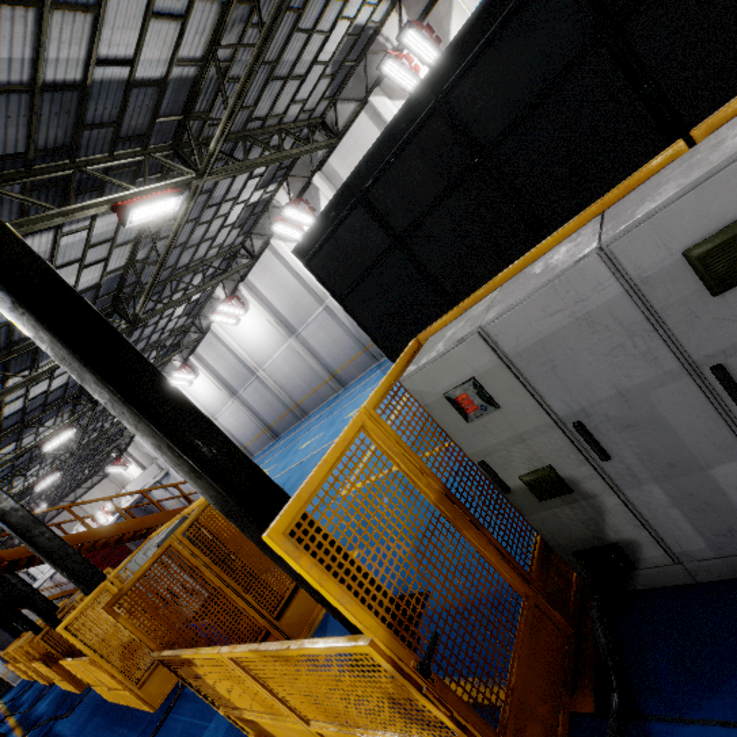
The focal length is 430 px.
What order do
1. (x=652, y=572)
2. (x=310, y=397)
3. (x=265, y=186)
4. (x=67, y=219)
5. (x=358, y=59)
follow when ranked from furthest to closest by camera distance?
(x=310, y=397) > (x=265, y=186) > (x=358, y=59) > (x=67, y=219) > (x=652, y=572)

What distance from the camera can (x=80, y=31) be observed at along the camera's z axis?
7.69 meters

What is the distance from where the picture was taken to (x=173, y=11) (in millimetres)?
8710

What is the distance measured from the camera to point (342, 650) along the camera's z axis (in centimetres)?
224

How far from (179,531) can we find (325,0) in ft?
44.0

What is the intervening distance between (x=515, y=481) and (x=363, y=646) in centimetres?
140

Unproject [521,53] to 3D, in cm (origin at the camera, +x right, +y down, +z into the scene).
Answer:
(205, -418, 593)

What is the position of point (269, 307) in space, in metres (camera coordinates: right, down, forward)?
(-5.37, -3.26, 24.00)

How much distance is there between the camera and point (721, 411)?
2062 mm

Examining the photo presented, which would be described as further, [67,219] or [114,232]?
[114,232]

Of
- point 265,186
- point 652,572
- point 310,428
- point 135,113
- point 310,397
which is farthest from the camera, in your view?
point 310,397

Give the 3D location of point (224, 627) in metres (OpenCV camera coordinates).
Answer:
(-1.76, 3.19, 5.24)

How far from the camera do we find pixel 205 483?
4029mm

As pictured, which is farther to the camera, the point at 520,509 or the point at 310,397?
the point at 310,397

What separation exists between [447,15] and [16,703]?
34.7 m

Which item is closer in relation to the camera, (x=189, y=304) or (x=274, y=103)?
(x=274, y=103)

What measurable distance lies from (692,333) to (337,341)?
70.4 feet

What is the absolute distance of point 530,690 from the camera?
2509mm

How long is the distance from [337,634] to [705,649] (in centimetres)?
406

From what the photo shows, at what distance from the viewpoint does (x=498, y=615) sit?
361 centimetres

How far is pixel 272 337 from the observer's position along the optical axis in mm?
25121

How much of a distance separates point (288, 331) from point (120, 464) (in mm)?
29920

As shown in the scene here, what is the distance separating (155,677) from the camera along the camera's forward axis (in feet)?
25.4
